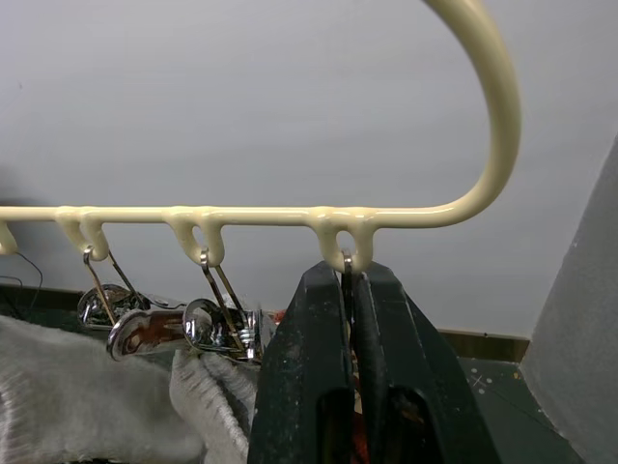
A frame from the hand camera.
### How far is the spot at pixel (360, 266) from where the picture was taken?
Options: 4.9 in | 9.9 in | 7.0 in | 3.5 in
3.5 in

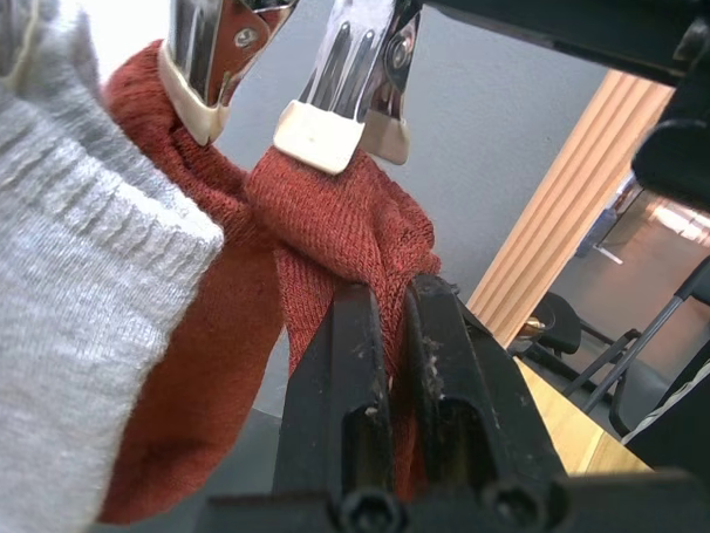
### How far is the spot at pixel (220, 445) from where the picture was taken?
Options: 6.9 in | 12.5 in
6.9 in

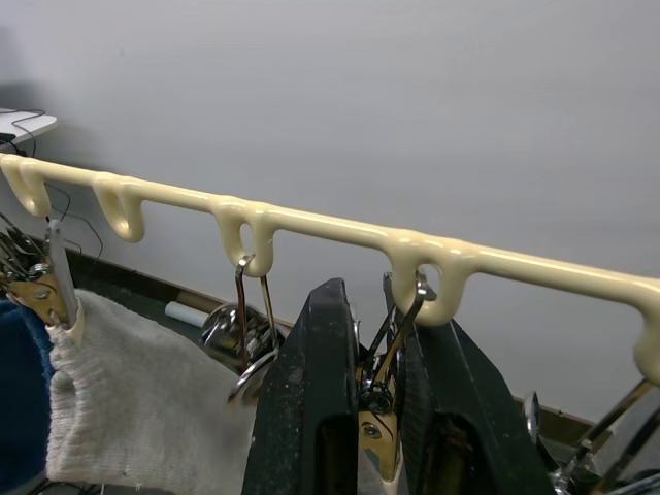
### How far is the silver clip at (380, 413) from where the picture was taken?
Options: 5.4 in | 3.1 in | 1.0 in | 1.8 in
3.1 in

